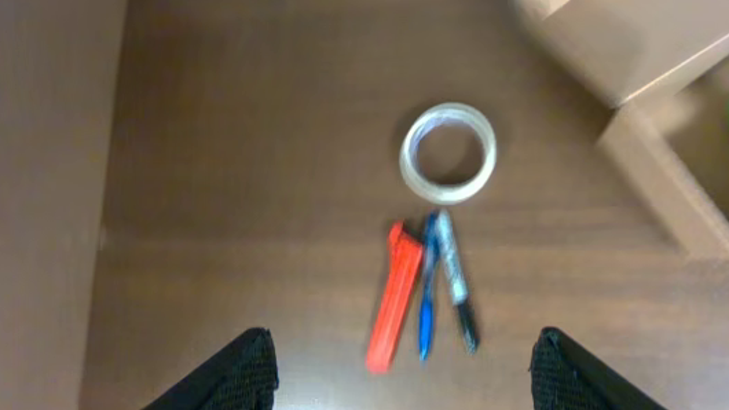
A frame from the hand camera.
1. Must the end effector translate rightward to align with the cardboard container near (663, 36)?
Yes
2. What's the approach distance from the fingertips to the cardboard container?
Along the tool axis, the cardboard container sits beyond the tool tip by 30.2 cm.
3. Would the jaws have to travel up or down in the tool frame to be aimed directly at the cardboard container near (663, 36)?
For pointing at the cardboard container near (663, 36), the required vertical shift in the gripper frame is up.
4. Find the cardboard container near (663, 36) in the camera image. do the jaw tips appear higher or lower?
The jaw tips are lower in the camera image.
